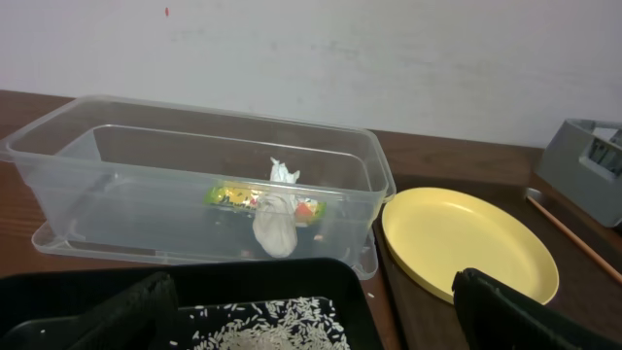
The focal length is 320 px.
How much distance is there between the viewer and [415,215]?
393mm

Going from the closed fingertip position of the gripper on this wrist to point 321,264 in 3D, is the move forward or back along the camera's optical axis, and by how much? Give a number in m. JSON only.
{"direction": "forward", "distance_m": 0.174}

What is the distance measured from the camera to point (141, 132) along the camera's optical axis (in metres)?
0.363

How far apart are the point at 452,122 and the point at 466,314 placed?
60.5 centimetres

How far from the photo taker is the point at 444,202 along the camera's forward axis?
1.375 feet

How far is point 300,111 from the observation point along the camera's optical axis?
604mm

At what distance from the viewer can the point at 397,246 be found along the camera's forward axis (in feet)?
1.126

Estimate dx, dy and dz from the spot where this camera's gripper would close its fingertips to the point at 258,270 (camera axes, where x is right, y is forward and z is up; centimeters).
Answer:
(-4.4, 16.2, -4.4)

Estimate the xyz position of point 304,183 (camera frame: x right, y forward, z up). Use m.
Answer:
(-0.011, 0.396, -0.009)

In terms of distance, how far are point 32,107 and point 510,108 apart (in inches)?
34.08

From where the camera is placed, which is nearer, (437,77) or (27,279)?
(27,279)

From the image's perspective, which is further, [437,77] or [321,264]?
[437,77]

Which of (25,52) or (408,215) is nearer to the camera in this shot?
(408,215)

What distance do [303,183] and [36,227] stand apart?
0.919 feet

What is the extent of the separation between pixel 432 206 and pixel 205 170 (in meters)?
0.295

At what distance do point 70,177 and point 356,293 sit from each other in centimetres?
24.4

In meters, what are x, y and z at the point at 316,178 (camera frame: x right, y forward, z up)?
(0.004, 0.391, -0.003)

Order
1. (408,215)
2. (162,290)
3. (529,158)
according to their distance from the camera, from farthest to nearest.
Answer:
(529,158)
(408,215)
(162,290)

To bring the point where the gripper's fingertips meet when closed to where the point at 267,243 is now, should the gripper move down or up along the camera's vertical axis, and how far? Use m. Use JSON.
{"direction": "down", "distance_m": 0.027}

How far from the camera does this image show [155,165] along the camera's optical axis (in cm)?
38.7

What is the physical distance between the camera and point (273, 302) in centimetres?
26.9

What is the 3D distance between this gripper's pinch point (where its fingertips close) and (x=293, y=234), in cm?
18.9

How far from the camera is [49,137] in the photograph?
0.281 metres

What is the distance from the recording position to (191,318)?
0.246m

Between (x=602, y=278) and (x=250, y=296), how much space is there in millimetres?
383

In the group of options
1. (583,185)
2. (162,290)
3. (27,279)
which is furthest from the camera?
(583,185)

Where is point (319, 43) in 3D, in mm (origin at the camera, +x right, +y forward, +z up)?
(11, 543, 228)
